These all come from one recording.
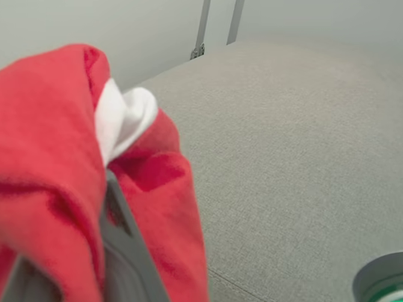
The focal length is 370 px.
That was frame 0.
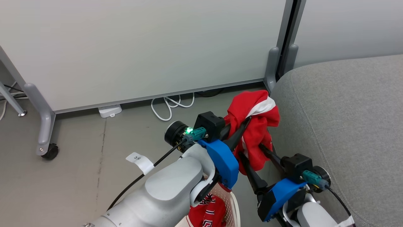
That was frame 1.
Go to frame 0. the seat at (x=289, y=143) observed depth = 593mm
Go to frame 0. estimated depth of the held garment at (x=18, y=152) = 64mm
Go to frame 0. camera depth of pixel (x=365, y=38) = 1390mm
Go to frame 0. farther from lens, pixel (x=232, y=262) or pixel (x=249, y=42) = pixel (x=249, y=42)
